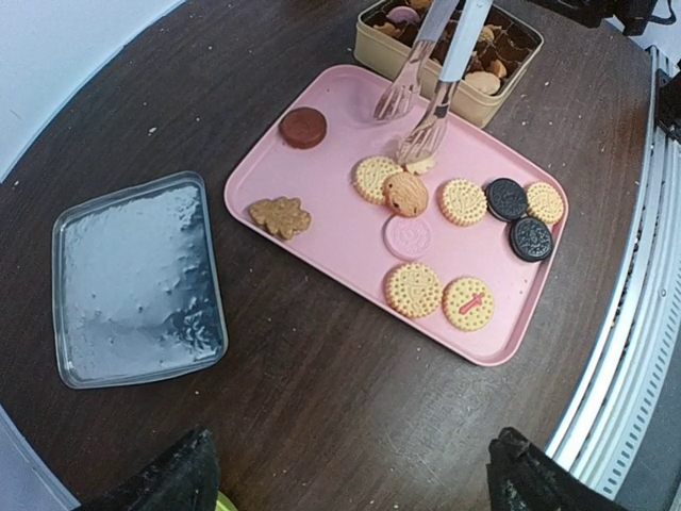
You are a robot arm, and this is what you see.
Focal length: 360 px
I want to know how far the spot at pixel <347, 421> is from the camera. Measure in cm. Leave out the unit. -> 28.0
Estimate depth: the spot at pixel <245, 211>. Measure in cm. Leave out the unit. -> 31.7
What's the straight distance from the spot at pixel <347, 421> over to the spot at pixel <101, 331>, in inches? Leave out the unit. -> 9.5
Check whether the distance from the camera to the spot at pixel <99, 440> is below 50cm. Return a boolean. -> true
